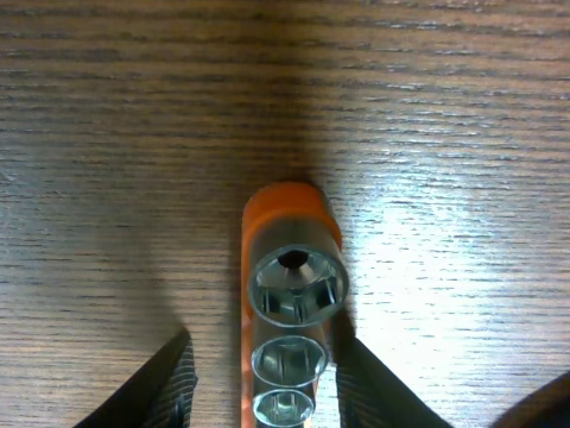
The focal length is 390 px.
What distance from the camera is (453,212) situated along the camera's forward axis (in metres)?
0.080

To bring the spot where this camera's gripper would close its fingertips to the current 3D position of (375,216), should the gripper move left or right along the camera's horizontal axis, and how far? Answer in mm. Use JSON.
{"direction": "right", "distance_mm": 24}

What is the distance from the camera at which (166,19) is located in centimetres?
6.0

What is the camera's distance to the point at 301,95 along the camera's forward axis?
0.067m

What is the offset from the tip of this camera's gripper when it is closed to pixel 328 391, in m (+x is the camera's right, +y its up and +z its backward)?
(0.018, -0.013, -0.010)

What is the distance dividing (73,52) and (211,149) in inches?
1.08

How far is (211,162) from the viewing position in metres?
0.071

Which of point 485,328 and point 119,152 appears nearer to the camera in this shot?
point 119,152

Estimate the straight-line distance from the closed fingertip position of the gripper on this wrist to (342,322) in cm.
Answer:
2.2

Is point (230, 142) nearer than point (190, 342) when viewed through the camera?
Yes

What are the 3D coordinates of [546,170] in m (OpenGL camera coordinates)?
(0.050, 0.008, -0.077)

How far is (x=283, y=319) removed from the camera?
61 millimetres

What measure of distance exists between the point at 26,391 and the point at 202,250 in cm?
6.9

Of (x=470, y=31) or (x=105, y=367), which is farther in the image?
(x=105, y=367)

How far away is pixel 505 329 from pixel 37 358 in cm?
11.7

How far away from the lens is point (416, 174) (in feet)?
0.246

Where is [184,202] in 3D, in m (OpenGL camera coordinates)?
(-0.020, 0.002, -0.075)

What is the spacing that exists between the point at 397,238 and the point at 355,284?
0.014 meters

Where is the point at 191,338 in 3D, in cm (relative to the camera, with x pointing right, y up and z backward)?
(-2.3, -3.0, -9.3)

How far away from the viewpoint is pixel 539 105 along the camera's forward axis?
7.0 cm

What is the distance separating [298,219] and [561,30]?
5.2 centimetres

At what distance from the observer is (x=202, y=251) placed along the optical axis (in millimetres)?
81

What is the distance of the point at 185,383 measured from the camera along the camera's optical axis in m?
0.087

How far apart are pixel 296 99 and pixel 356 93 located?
10 mm
